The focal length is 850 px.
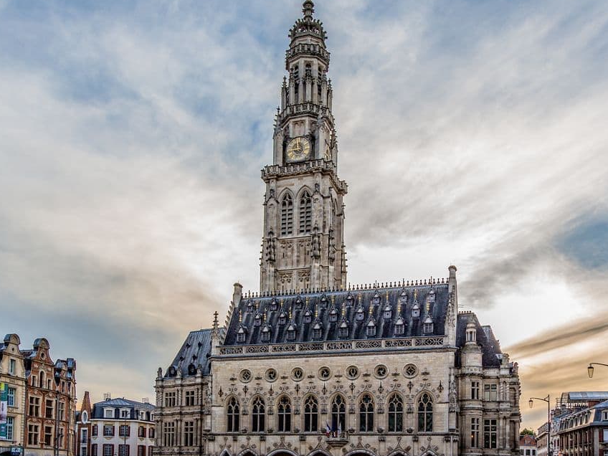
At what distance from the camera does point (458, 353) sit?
7546cm

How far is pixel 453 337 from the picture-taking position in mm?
73642

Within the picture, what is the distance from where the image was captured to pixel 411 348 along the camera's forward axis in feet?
240

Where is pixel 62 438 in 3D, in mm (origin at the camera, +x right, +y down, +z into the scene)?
(-22265, 19373, 77928)

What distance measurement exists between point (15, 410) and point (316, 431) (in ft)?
83.2

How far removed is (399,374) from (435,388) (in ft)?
11.1

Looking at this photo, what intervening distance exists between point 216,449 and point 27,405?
56.9 feet

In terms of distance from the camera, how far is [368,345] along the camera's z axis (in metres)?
74.8

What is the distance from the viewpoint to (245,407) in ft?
255

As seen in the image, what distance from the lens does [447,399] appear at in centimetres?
7106

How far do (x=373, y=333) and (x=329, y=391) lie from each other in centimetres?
655

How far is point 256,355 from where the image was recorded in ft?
257

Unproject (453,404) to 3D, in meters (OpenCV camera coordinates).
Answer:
(12.46, 14.68, 70.55)

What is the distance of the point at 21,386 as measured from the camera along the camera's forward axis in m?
69.7

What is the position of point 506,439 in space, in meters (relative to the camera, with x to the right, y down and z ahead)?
(17.32, 18.12, 72.25)

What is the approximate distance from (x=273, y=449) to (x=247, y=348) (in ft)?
31.7

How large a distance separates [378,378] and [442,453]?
832 cm

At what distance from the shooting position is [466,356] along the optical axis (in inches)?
2914
